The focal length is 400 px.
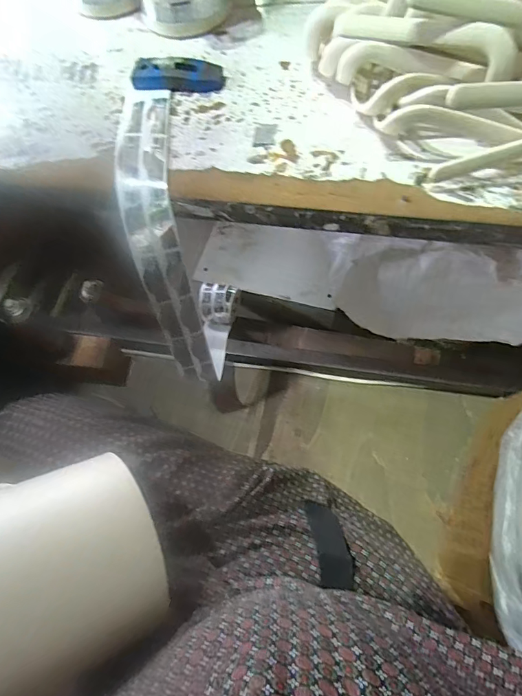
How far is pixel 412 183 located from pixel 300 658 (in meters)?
0.510

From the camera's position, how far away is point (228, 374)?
0.978 m

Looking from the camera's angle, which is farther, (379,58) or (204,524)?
(379,58)

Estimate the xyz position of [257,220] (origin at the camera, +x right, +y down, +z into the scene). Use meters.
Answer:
(-0.005, -0.175, 0.555)

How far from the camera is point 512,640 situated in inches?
17.54

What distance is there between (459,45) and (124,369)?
2.909 feet

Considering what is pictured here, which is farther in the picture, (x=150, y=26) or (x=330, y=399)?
(x=330, y=399)

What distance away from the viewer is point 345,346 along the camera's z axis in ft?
3.312

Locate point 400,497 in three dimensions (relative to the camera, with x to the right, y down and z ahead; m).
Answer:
(0.299, 0.322, 0.866)

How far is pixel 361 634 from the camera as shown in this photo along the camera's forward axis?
227 millimetres

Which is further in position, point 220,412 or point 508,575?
point 220,412

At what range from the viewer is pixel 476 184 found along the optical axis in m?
0.502

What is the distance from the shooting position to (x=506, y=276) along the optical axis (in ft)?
2.237

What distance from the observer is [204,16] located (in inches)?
26.98

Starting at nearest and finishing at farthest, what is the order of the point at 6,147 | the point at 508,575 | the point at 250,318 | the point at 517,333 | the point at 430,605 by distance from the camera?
the point at 430,605 → the point at 508,575 → the point at 6,147 → the point at 517,333 → the point at 250,318

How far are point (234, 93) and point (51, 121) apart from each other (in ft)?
0.924

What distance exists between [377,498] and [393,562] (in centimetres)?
50.0

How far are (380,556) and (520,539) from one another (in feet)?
0.793

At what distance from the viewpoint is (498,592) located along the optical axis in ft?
1.573

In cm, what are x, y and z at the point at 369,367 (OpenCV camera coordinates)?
(27.2, 4.9, 101.4)

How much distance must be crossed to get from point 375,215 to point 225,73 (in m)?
0.351

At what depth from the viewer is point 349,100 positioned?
0.586 metres

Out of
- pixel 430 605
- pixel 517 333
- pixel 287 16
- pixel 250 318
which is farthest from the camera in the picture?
pixel 250 318
